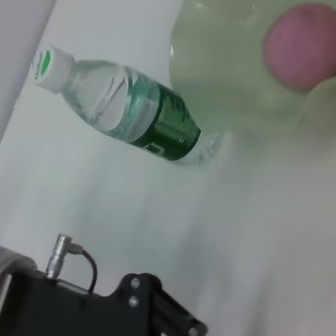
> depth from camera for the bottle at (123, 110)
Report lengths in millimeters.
The camera sees the bottle at (123, 110) at a depth of 453 mm.
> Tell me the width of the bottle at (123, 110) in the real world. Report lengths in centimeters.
Side to side, the width of the bottle at (123, 110) is about 5.6 cm.
